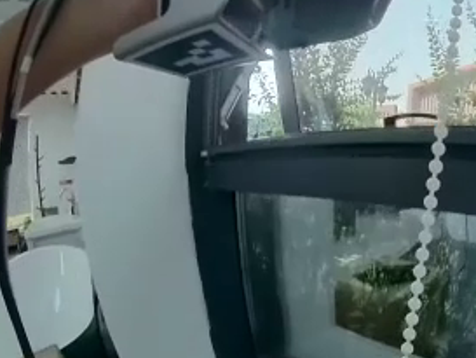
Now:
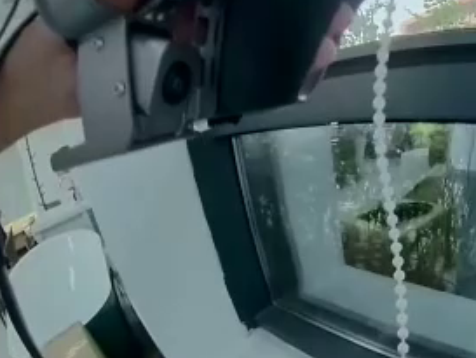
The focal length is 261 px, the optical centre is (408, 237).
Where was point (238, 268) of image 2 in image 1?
[224, 317]
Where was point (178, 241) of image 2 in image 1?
[167, 284]
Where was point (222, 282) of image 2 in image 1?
[206, 331]
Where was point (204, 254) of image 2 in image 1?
[192, 299]
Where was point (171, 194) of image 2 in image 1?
[166, 235]
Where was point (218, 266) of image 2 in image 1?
[204, 313]
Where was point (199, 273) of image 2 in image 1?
[184, 318]
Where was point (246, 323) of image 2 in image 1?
out of view
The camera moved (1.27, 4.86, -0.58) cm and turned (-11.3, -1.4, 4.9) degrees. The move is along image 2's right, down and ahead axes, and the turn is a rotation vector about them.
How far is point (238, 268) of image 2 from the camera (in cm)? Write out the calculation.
In image 1: (224, 317)
Lens distortion: too large to triangulate
Depth by eye ≈ 66.5 cm
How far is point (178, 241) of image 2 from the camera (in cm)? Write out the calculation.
In image 1: (167, 284)
Lens distortion: too large to triangulate
Depth by eye ≈ 52.1 cm
